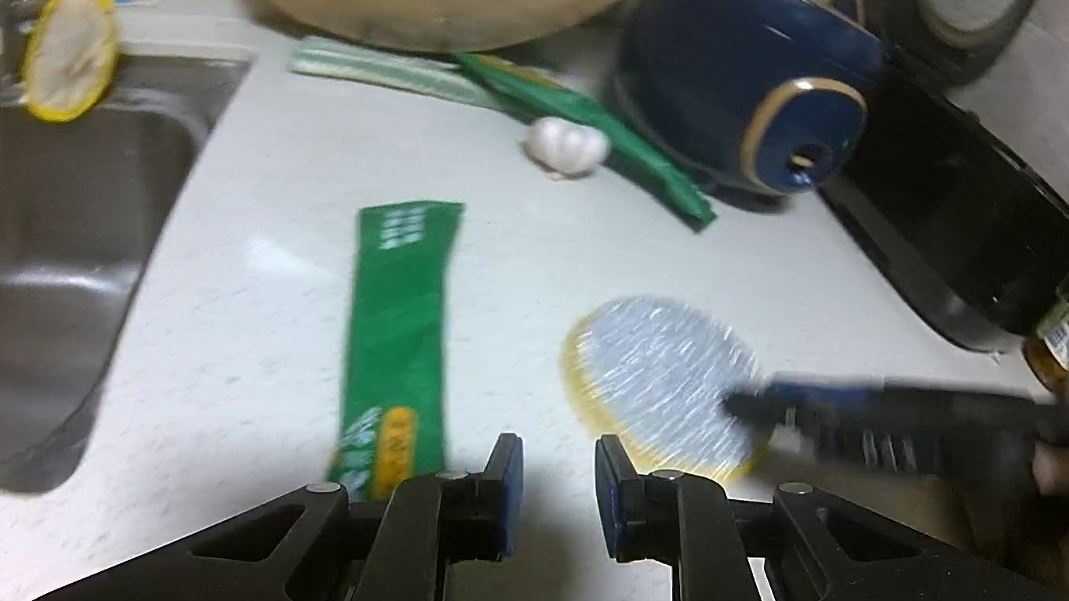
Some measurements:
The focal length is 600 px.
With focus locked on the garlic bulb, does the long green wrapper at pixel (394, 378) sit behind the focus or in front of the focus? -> in front of the focus
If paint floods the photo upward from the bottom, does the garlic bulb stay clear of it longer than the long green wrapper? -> yes
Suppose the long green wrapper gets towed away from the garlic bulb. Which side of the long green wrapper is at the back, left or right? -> right
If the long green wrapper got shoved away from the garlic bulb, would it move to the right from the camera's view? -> no
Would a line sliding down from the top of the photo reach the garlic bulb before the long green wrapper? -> yes
